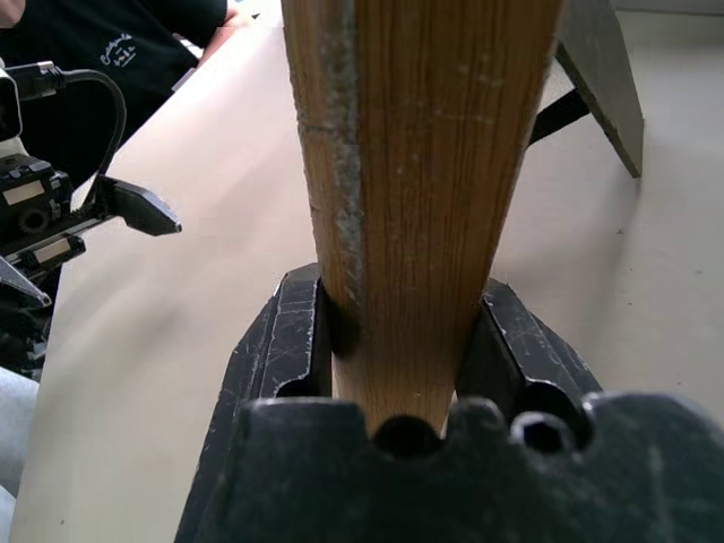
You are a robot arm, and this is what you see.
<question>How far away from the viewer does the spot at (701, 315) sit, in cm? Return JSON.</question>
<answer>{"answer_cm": 12.2}</answer>
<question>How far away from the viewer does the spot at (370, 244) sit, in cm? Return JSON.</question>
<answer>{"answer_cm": 6.4}</answer>
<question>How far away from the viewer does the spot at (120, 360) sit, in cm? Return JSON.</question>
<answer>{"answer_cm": 28.7}</answer>
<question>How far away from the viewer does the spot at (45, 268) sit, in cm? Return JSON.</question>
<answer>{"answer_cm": 24.0}</answer>
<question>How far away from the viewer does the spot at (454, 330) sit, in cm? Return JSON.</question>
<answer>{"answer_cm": 8.0}</answer>
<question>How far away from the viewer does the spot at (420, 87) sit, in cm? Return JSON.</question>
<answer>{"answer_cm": 5.9}</answer>
